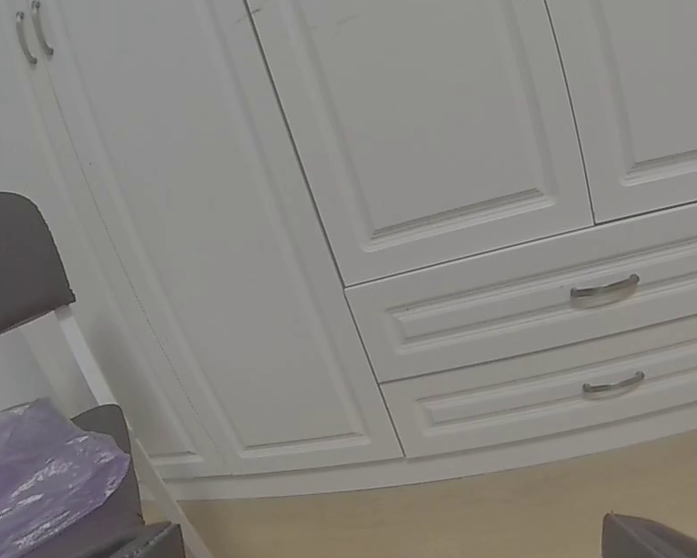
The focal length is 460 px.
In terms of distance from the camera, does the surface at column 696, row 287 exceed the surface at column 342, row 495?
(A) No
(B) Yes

A

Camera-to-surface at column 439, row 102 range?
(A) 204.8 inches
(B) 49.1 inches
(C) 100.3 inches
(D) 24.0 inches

D

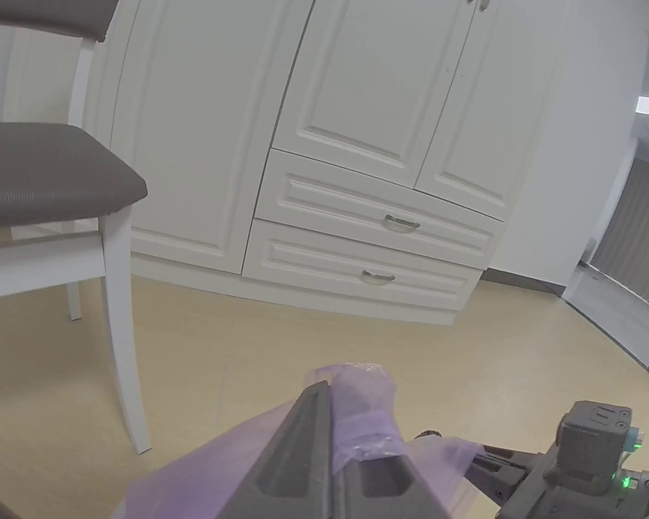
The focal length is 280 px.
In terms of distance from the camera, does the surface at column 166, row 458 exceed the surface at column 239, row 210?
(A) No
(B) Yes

A

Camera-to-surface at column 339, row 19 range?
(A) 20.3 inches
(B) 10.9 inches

A

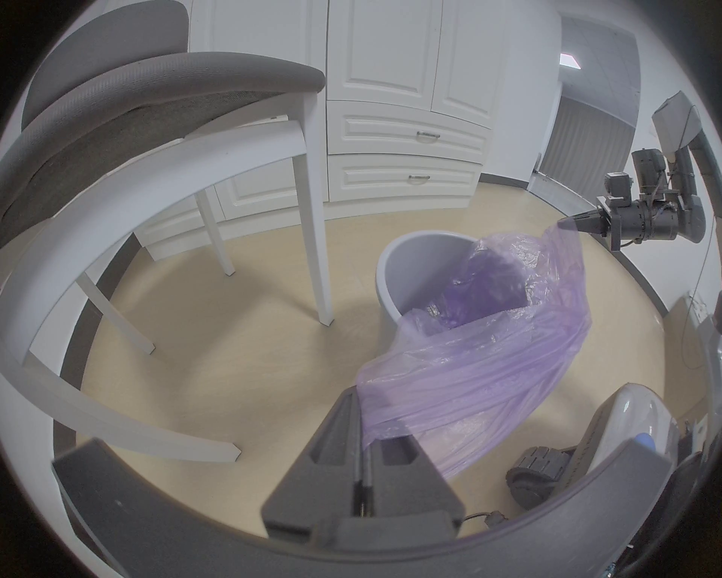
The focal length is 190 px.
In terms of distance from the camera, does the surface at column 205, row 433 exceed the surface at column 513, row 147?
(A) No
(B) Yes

A

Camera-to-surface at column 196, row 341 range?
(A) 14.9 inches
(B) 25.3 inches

A

